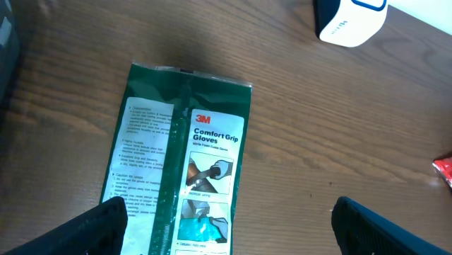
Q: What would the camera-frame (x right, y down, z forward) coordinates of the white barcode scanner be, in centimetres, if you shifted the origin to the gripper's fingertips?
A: [17.7, -19.2, 23.5]
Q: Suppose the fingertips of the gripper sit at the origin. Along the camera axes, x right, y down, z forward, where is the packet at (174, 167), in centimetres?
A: [-5.2, 0.6, 13.6]
